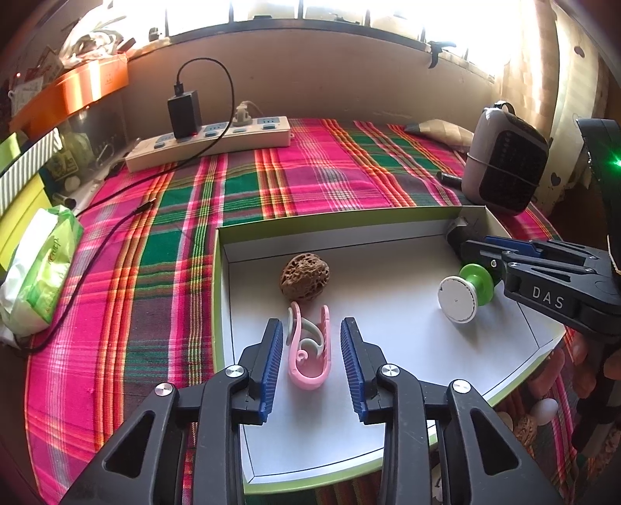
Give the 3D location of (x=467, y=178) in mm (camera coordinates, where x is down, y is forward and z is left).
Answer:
(-106, 235, -193)

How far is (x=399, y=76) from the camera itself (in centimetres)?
38.4

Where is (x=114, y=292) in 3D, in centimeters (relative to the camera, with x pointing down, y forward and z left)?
(2.3, 14.5, 15.9)

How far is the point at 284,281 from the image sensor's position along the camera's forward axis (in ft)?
0.46

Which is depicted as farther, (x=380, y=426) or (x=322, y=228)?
(x=322, y=228)

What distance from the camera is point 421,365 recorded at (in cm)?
12.7

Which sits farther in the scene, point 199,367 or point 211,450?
point 199,367

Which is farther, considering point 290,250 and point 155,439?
point 290,250

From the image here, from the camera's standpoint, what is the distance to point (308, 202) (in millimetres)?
219

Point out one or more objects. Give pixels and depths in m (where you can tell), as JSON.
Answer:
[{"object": "green tissue pack", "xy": [39, 272]}, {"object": "brown pitted walnut", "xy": [304, 277], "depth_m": 0.133}, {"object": "pink clip", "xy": [311, 349], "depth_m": 0.119}]

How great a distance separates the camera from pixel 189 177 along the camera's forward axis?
25.1 cm

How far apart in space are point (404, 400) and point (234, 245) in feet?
0.45

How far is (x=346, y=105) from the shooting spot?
1.437 feet

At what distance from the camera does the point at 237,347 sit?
0.13m

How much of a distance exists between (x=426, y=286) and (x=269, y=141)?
266 millimetres

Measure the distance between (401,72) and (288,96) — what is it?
0.26m

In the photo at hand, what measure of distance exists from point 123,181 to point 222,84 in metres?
0.28

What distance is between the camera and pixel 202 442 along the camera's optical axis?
0.04 m
